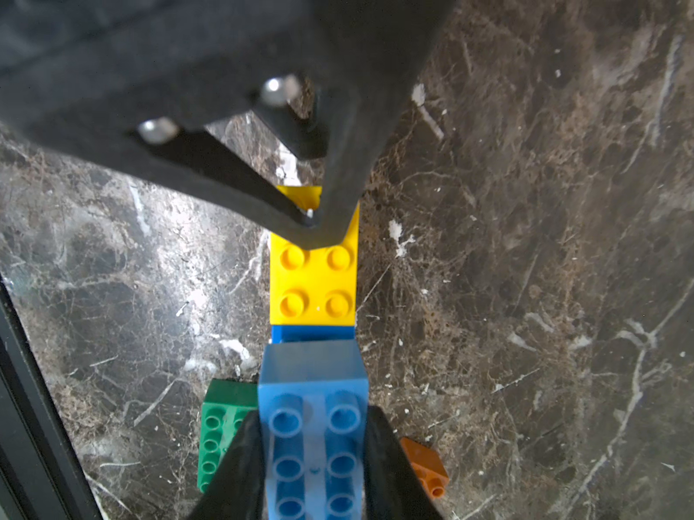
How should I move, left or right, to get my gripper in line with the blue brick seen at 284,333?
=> left
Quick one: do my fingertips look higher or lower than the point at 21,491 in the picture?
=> higher
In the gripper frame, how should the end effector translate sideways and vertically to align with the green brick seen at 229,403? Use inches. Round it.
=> left: 2 inches, then down: 2 inches
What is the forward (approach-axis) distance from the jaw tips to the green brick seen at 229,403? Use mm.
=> about 54 millimeters
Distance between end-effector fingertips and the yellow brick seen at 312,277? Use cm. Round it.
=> about 5 centimeters
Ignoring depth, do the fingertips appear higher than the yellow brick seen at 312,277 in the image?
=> no
